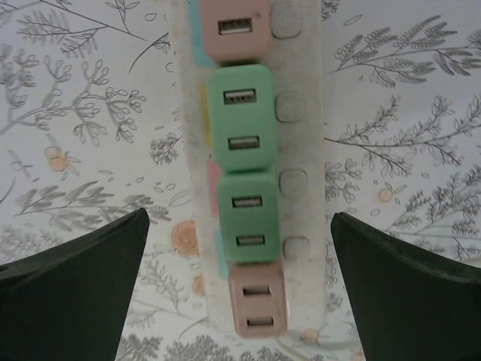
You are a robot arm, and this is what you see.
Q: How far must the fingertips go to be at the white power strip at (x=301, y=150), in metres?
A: 0.051m
